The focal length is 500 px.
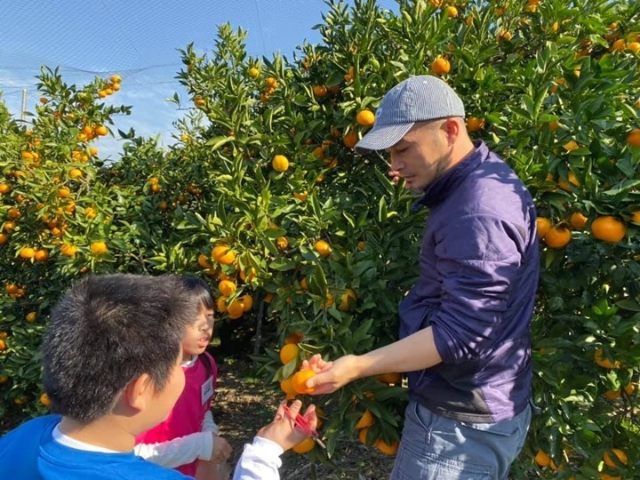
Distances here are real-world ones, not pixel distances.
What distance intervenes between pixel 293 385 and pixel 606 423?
3.18 ft

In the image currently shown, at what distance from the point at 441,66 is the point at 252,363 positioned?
2.69 meters

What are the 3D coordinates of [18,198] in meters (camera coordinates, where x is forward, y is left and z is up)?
(3.13, 1.89, 0.26)

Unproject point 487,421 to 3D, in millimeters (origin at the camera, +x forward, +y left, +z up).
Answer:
(1195, -399, -433)

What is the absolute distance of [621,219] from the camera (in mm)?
1341

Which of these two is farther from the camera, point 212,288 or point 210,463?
point 212,288

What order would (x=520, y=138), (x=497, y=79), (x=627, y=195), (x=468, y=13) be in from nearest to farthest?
(x=627, y=195)
(x=520, y=138)
(x=497, y=79)
(x=468, y=13)

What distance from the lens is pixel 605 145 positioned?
145 cm

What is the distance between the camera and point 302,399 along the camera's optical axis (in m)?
1.50

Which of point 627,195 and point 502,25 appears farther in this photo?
point 502,25

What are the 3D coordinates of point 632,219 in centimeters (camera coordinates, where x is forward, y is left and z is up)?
(130, -81, 5)

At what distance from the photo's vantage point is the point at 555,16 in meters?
2.21

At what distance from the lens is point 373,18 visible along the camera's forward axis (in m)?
2.45

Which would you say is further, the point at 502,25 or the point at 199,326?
the point at 502,25

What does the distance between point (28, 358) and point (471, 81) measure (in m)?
2.72

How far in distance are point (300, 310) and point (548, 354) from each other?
0.79 metres

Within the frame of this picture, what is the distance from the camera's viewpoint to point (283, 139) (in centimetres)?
224

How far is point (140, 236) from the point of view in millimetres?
2865

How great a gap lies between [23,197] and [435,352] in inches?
115

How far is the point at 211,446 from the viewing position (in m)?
1.64

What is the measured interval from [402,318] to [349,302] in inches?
13.2

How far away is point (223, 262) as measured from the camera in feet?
6.08

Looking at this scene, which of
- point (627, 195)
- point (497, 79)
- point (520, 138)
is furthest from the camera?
point (497, 79)
